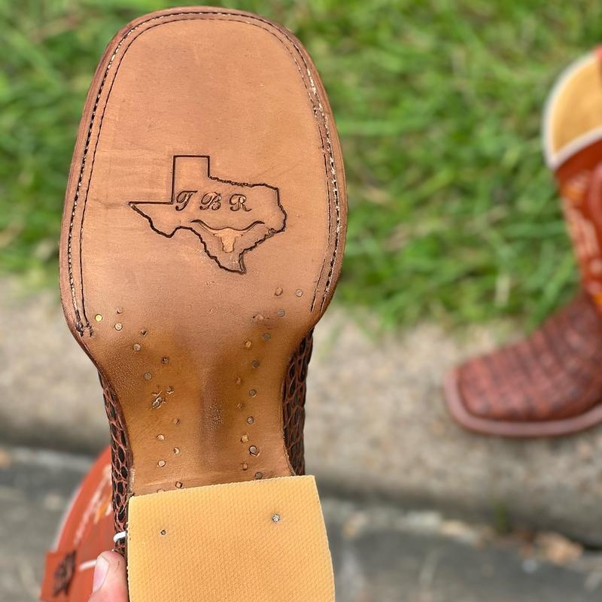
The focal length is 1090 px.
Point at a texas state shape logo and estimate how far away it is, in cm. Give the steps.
Location: (215, 212)
Endpoints: (131, 202), (281, 230)
Size in pixels = sqrt((281 - 131)^2 + (230 - 202)^2) = 153 px
Actual size ≈ 6.1 cm
Depth = focal length * actual size / size in pixels = 1090 * 6.1 / 153 = 43.5 cm
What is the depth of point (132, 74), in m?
0.445
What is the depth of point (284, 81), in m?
0.452
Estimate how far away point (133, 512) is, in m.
0.434
